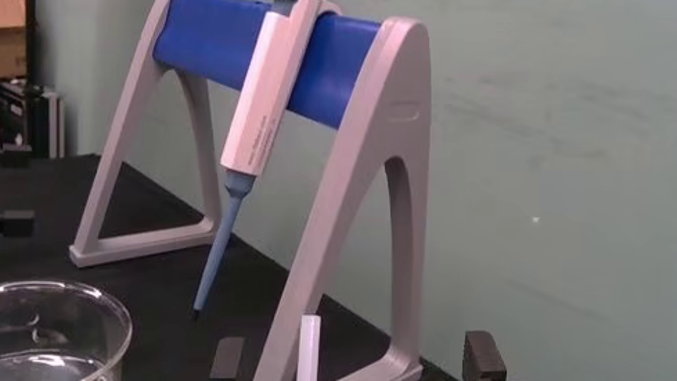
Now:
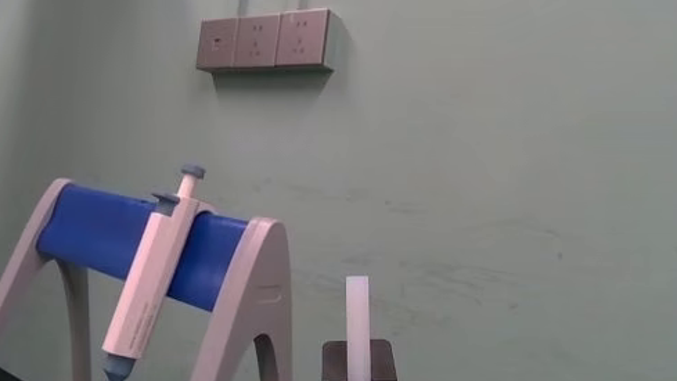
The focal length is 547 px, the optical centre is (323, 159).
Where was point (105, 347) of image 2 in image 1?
[223, 161]
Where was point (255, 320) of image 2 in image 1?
[387, 141]
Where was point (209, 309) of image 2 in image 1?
[335, 126]
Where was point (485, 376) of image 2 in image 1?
[639, 215]
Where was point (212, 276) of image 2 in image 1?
[338, 88]
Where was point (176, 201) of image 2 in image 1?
out of view
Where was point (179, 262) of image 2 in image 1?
[299, 71]
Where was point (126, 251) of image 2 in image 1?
[242, 59]
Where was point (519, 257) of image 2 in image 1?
out of view
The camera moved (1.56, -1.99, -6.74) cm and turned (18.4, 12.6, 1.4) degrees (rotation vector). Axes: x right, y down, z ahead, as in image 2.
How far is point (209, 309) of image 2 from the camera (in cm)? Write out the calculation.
Match in image 1: (335, 126)
Lens distortion: small
Corrected for the turn = (335, 126) rotated by (-18.4, -12.6, -1.4) degrees = (212, 308)
Parallax in x = 212 - 209 = 3 px, too small to triangulate
Estimated depth ≈ 38.4 cm
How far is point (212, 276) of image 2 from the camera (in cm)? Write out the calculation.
Match in image 1: (338, 88)
Lens distortion: small
Corrected for the turn = (338, 88) rotated by (-18.4, -12.6, -1.4) degrees = (215, 268)
Parallax in y = 268 - 276 = -8 px, too small to triangulate
Estimated depth ≈ 39.4 cm
